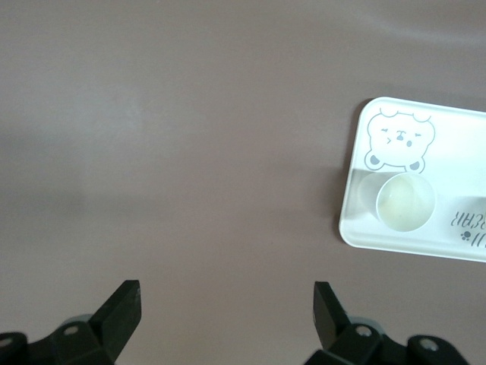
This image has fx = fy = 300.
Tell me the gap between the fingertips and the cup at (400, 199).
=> about 0.356 m
